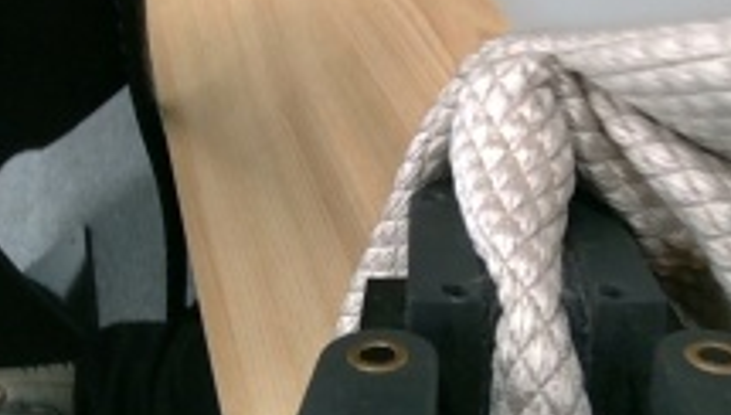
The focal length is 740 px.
distant one of pixel <76, 297>, pixel <69, 335>: pixel <76, 297>
distant one of pixel <419, 11>, pixel <620, 389>: pixel <419, 11>
distant one of pixel <283, 389>, pixel <338, 79>: pixel <338, 79>
pixel <246, 253> depth from viewpoint: 254 mm
pixel <69, 335> distance from pixel <246, 253>: 259 mm
distance pixel <76, 297> to pixel <283, 389>: 1341 mm
measured distance pixel <338, 79> to pixel <620, 389>: 223 mm
